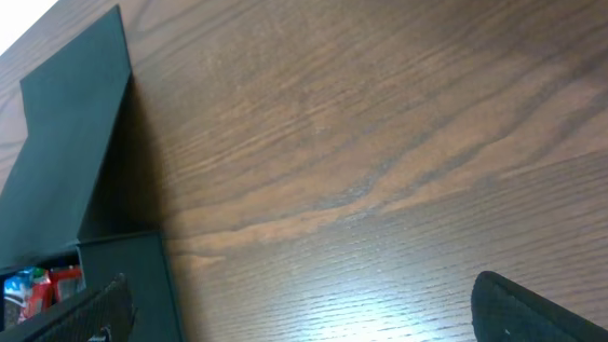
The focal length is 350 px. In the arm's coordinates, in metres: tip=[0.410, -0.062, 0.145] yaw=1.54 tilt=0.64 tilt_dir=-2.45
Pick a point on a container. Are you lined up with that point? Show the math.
Container: pixel (139, 292)
Going straight down, the gripper lands at: (402, 232)
Error right in the image ≈ -0.210 m
Error up in the image ≈ -0.061 m
Image right, in the arm's axes = (cos(yaw), sin(yaw)) = (cos(1.54), sin(1.54)) = (0.031, 1.000)
Image up, in the arm's axes = (-sin(yaw), cos(yaw)) = (-1.000, 0.031)
Move = error right · image right + error up · image up = -0.210 · (0.031, 1.000) + (-0.061) · (-1.000, 0.031) = (0.054, -0.212) m
Target = tip + move = (0.410, -0.062) + (0.054, -0.212) = (0.464, -0.274) m
Length of the move = √(0.054² + (-0.212)²) = 0.219 m
Lined up (within 0.02 m)? 0.219 ≥ 0.02, so no
